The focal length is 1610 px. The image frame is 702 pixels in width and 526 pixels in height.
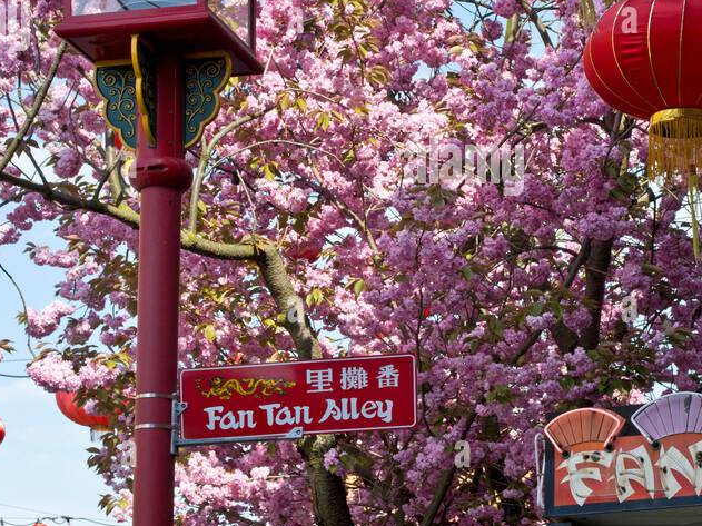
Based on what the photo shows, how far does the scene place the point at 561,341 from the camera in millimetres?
14389

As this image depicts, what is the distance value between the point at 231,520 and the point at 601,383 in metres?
4.38

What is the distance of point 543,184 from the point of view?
565 inches

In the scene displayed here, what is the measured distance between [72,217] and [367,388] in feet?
23.8

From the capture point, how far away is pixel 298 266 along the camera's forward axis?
1542 cm

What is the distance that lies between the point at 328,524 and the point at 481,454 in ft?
4.82

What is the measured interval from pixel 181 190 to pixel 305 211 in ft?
17.7

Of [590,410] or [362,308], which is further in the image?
[362,308]

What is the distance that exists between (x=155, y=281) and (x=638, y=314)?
21.2ft

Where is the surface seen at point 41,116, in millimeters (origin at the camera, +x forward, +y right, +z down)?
(14780, -2801, -1336)

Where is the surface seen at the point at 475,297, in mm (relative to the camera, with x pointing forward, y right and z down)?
(14651, 1138, 316)

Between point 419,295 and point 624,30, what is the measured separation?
21.9ft

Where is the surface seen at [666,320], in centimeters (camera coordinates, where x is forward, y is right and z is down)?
(1429, 283, 52)

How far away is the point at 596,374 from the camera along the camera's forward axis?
13754 millimetres

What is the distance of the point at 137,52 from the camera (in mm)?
9550

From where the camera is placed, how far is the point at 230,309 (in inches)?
617

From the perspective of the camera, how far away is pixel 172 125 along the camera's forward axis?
9736mm

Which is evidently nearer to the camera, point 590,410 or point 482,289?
point 590,410

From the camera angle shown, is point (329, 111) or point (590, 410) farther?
point (329, 111)

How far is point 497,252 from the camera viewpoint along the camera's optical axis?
14.3 metres

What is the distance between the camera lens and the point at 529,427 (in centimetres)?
1370
